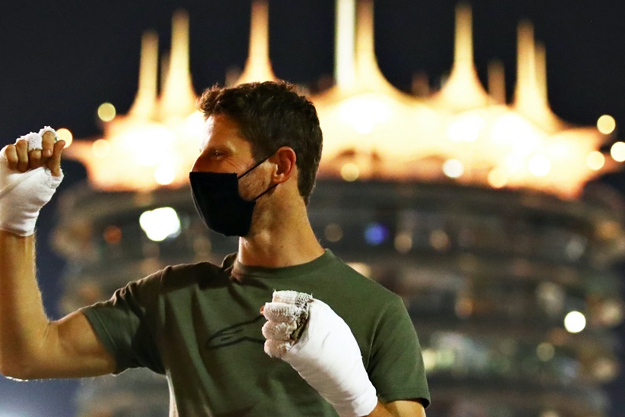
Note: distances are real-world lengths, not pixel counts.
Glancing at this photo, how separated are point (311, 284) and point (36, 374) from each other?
86 centimetres

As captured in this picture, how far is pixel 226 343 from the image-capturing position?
451 cm

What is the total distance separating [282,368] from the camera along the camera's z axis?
4.46 metres

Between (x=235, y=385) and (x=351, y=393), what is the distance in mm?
391

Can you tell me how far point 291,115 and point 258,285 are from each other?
1.68 ft

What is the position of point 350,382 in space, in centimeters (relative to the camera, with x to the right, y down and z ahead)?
(10, 46, 418)

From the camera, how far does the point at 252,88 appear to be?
15.3 ft

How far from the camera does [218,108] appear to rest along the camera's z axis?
4725 mm

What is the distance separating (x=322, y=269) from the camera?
464 centimetres

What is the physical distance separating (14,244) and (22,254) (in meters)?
0.04

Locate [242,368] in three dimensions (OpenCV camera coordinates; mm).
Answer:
(-195, 448, 4462)

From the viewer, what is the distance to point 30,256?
15.3ft

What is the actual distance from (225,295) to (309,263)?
261 mm

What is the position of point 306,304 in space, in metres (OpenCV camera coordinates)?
(-0.02, 0.25, 4.16)

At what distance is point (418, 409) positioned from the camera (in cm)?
451

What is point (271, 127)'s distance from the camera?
4680 mm

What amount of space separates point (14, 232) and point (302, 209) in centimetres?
85

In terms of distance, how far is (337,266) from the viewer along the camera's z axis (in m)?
4.68
